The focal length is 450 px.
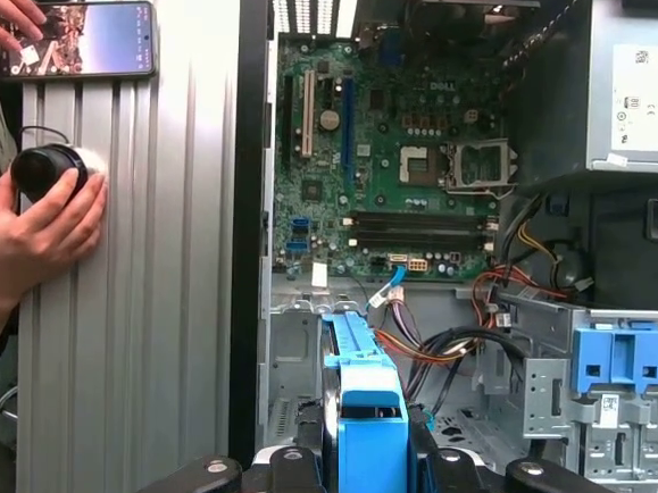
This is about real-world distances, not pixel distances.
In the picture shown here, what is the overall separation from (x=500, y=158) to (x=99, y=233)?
0.426m

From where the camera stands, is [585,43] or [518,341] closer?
[585,43]

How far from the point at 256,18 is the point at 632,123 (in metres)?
0.288

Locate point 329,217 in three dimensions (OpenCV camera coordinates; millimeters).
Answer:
(0, -30, 473)

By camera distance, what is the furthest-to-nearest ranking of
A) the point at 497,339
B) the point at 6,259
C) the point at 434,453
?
the point at 6,259, the point at 497,339, the point at 434,453

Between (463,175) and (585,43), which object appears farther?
(463,175)

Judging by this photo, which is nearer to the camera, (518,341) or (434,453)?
(434,453)

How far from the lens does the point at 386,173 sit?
1.560 ft

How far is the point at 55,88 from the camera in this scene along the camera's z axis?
1.577 feet

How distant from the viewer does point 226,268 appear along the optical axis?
486 millimetres

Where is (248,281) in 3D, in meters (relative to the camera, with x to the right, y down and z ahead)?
(-0.056, 0.024, 0.314)

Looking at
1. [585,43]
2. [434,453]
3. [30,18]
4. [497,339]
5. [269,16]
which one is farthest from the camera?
[30,18]

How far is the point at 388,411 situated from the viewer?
142mm

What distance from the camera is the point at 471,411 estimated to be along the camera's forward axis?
487 millimetres

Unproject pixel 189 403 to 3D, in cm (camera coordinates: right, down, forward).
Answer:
(-15.3, 17.2, 48.5)

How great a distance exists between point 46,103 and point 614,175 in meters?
0.551

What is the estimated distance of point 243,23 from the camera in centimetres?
31.3

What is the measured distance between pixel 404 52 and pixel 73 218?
0.373 m

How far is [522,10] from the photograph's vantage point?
345 mm

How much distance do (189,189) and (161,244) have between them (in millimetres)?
67

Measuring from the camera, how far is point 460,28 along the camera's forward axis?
379 mm

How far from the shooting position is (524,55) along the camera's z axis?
44.7 centimetres

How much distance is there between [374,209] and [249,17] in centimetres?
22.6
